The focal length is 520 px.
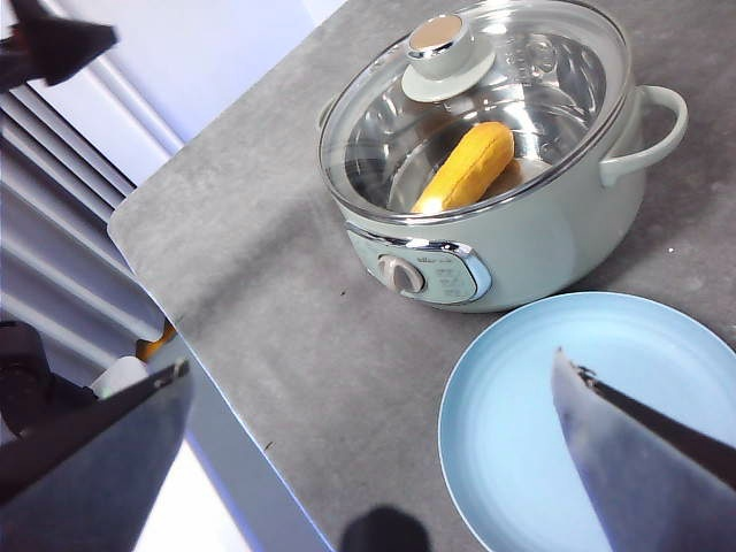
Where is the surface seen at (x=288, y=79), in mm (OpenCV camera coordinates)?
(-142, -310, 830)

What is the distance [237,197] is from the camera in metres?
0.692

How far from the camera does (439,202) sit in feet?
1.361

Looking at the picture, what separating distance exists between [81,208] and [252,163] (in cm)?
93.8

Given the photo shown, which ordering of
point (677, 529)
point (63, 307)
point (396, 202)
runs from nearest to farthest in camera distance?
point (677, 529) → point (396, 202) → point (63, 307)

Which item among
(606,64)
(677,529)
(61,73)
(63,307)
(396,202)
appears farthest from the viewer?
(63,307)

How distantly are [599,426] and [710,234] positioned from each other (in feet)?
1.251

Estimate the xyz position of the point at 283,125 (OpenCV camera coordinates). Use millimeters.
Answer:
(-136, -215, 753)

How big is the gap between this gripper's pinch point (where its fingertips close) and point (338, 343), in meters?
0.354

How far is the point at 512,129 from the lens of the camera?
48.8cm

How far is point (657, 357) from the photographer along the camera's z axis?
35.6 cm

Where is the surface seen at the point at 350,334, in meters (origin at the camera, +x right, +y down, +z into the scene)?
(-0.025, 0.056, 0.485)

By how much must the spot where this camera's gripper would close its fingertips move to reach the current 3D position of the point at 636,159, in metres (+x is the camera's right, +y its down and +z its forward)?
(0.158, -0.096, 0.183)

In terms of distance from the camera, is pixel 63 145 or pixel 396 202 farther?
pixel 63 145

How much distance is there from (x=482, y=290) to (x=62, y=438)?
0.326 metres

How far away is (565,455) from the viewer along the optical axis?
34.5 centimetres

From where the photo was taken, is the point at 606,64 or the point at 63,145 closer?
the point at 606,64

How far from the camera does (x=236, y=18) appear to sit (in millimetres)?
1355

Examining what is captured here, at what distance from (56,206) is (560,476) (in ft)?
4.785

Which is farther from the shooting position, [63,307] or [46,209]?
[63,307]

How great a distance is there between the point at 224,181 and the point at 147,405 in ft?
2.239

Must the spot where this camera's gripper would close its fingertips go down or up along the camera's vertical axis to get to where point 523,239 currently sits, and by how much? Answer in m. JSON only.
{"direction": "up", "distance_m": 0.049}

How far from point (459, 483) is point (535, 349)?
1.120 feet

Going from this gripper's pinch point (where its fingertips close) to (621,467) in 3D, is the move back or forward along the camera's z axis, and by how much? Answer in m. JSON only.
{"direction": "back", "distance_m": 0.050}

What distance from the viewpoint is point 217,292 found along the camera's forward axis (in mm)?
595

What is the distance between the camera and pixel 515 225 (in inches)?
13.23

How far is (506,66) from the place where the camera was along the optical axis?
458 millimetres
